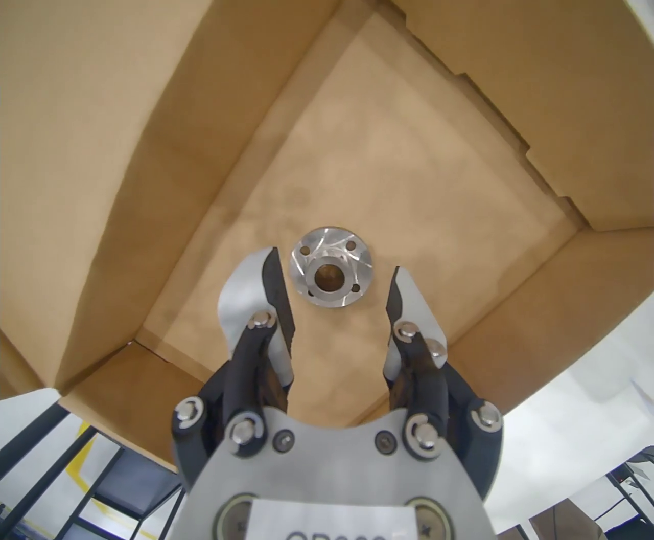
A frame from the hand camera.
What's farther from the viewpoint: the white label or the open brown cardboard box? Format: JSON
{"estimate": "open brown cardboard box"}
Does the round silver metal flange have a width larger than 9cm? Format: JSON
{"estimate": false}
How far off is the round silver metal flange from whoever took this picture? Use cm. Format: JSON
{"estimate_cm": 16.1}
